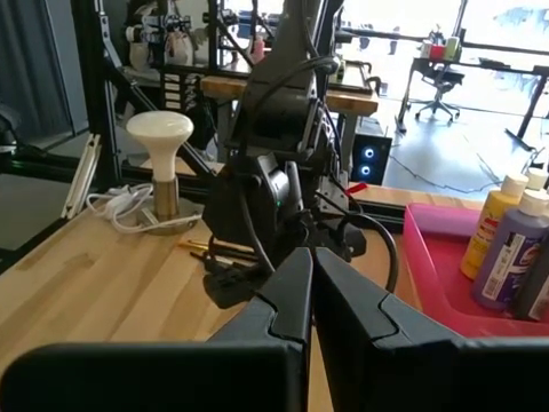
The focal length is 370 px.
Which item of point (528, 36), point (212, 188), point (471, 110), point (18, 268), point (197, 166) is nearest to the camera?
point (212, 188)

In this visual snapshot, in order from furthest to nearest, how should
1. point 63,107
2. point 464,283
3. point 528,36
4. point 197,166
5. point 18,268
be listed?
point 528,36, point 63,107, point 197,166, point 464,283, point 18,268

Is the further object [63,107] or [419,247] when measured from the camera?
[63,107]

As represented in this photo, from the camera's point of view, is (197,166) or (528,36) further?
(528,36)

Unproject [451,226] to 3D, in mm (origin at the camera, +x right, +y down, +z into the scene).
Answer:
(295, 33, 610)

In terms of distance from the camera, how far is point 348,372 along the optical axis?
72 mm

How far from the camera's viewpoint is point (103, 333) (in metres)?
0.41

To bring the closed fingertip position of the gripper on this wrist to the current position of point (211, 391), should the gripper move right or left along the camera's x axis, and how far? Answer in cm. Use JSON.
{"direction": "left", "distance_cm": 1.9}

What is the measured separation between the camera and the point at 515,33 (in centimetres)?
358.7

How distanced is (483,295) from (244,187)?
0.38 m

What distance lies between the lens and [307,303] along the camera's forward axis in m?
0.07

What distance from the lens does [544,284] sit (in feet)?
1.41

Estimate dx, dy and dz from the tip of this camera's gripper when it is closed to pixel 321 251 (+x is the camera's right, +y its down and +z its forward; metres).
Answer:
(0.000, -0.005, -0.006)

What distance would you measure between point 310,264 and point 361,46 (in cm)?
420.9

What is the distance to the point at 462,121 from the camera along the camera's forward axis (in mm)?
4305

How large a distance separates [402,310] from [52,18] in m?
3.67

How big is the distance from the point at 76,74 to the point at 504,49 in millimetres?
4113

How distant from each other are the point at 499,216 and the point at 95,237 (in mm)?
575

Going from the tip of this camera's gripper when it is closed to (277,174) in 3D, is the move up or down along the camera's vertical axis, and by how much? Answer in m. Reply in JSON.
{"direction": "up", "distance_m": 0.045}

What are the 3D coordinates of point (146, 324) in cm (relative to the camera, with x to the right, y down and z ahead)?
(-14.6, 13.6, 43.1)

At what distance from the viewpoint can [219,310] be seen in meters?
0.46

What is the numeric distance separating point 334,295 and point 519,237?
1.488ft

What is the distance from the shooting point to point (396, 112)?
4.00 m

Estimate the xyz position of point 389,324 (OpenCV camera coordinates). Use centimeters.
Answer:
(2.0, 2.0, 6.3)

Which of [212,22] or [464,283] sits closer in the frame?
[464,283]

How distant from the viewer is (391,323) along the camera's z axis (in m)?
0.06

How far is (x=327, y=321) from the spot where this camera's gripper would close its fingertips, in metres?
0.03
